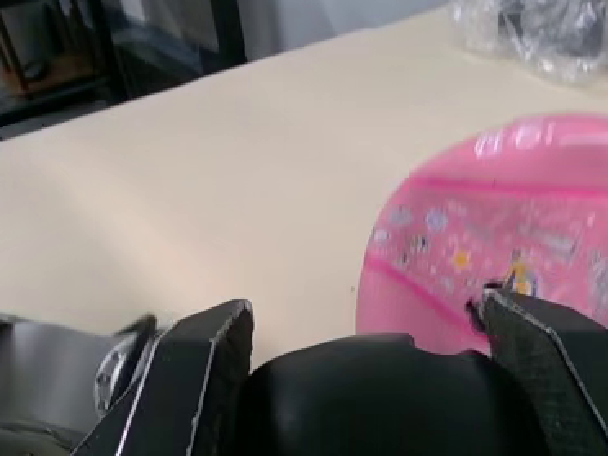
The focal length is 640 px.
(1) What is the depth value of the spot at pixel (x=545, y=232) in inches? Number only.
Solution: 9.9
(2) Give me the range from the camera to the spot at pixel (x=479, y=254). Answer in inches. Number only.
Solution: 10.7
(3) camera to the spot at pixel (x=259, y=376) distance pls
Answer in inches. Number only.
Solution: 3.4
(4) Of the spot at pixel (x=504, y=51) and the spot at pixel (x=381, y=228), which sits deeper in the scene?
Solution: spot at pixel (x=504, y=51)
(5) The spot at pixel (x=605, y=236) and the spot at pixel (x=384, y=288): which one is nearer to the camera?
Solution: spot at pixel (x=605, y=236)
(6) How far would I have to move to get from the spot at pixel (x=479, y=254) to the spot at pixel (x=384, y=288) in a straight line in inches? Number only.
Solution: 1.7
